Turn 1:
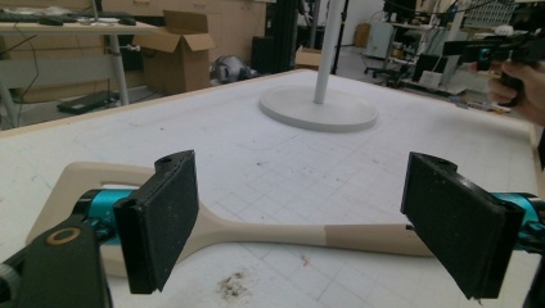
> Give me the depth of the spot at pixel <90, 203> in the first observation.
0.08 meters
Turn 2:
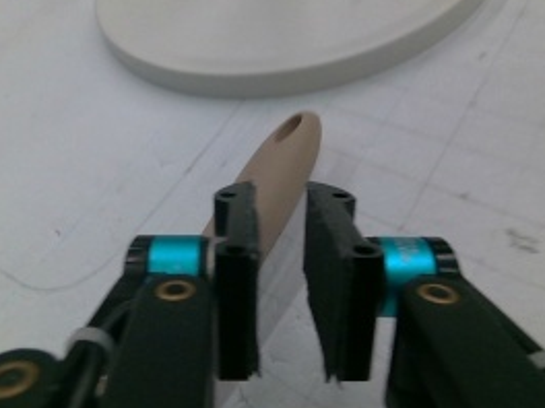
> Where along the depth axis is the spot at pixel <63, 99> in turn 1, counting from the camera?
2.08 meters
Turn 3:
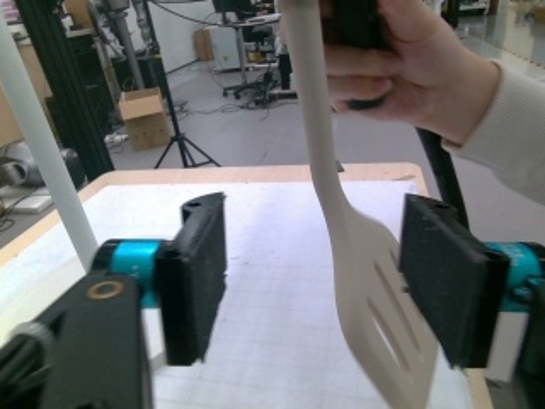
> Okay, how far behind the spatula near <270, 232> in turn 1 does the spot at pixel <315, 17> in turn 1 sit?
3.11 meters
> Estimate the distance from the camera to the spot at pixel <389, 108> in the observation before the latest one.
0.17 meters
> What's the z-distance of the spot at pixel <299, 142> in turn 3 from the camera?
2.48 meters
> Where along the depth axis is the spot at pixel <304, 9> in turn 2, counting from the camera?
0.20 meters
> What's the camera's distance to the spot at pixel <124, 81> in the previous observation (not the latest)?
0.21 meters
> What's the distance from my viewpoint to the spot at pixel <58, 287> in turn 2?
0.15 meters
